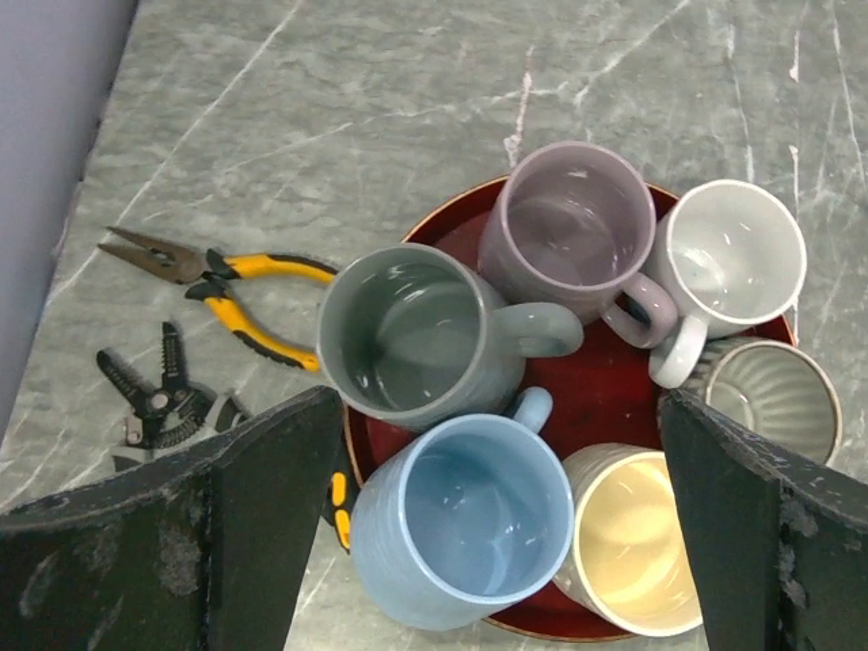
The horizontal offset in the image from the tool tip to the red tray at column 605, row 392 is 6 cm right.
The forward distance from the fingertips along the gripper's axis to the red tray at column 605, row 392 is 14 cm.
